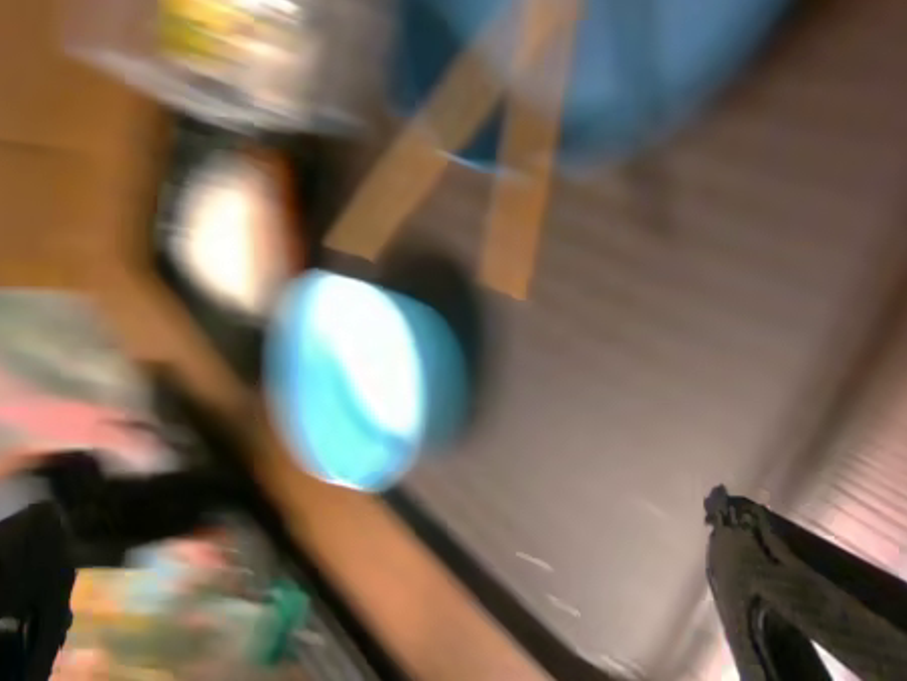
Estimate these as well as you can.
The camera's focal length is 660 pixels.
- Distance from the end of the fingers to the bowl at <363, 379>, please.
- around 0.335 m
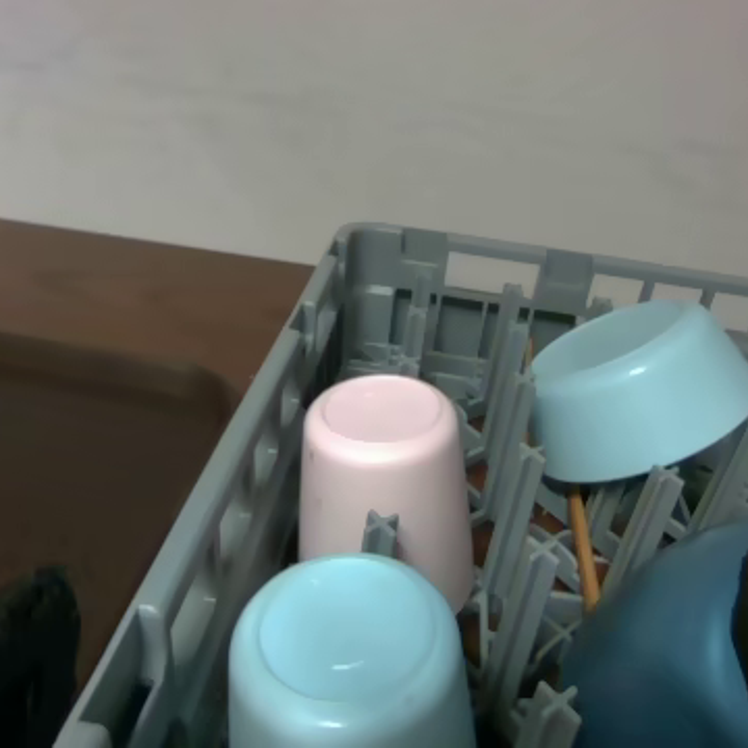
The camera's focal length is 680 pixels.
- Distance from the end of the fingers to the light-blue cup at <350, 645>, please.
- around 0.075 m
